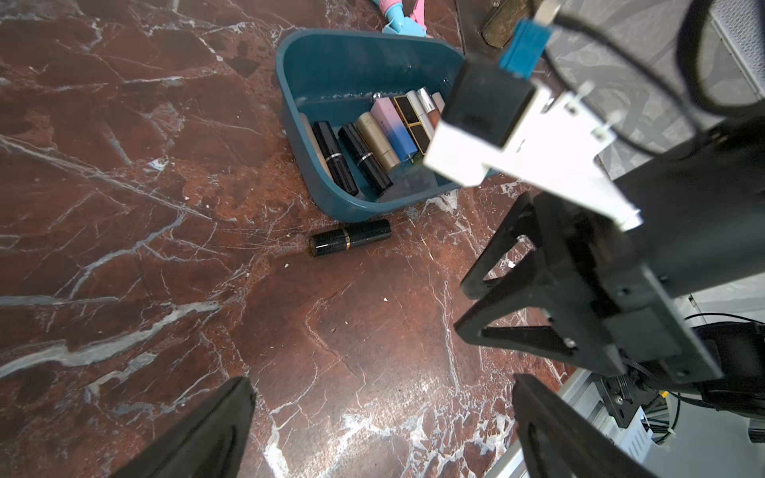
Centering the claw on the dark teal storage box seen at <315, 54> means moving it 2.4 inches left and 4.6 inches up.
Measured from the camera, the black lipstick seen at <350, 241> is 9.7 inches away.
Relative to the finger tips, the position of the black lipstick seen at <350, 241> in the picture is higher.
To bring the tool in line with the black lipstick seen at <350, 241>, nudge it left.
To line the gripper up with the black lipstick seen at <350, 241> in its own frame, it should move 1.1 inches left and 1.1 inches down.
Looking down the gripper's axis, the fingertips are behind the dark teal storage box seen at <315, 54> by 9.2 inches.
